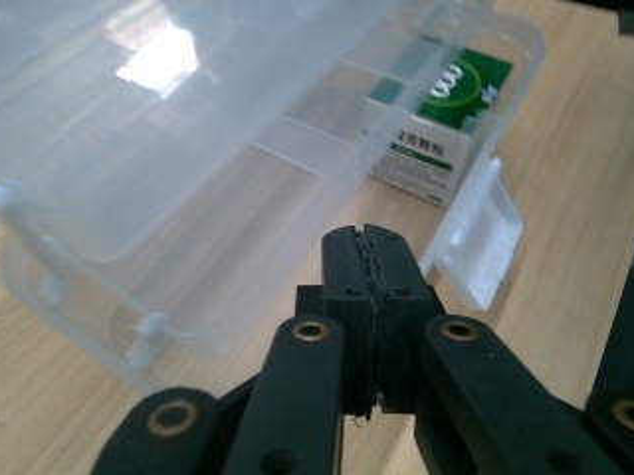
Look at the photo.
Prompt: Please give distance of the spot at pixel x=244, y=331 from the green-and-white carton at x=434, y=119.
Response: 18.7 cm

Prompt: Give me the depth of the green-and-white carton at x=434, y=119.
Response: 27.5 cm

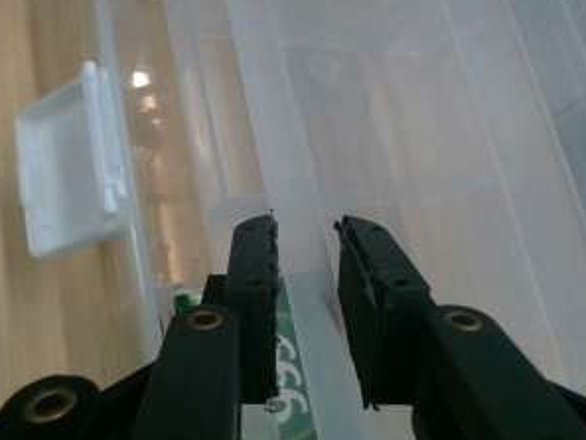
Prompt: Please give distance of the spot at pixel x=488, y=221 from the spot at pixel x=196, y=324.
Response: 21.5 cm

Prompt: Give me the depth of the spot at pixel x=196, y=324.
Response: 7.1 cm

